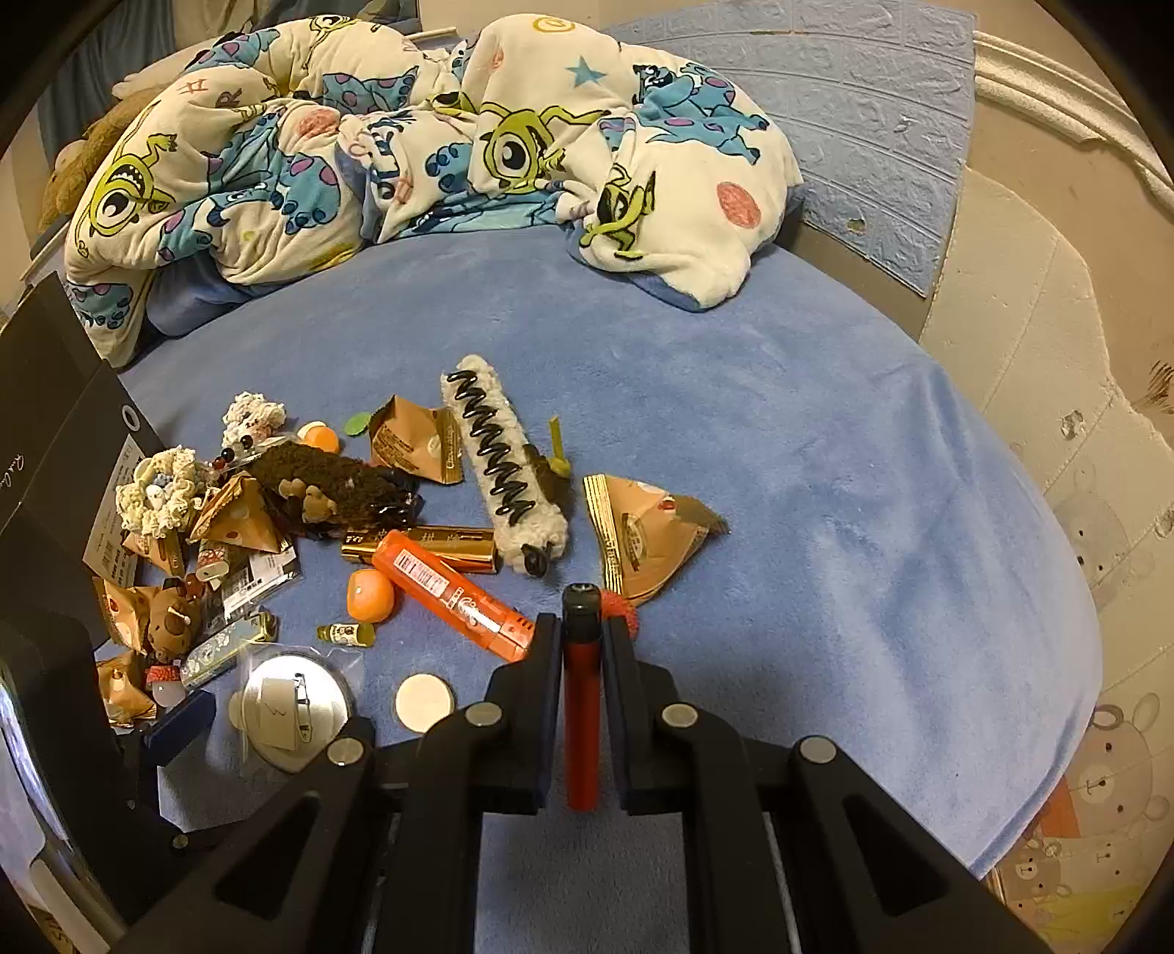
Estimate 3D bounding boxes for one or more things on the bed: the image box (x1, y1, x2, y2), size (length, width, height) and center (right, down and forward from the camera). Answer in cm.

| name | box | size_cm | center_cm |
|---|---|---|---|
| small orange ball | [346, 568, 397, 624] | [2.2, 1.9, 2.0] | [-9.3, 5.4, 17.8] |
| white fluffy hair clip | [441, 355, 568, 576] | [12.3, 3.0, 3.8] | [-3.9, -0.4, 20.9] |

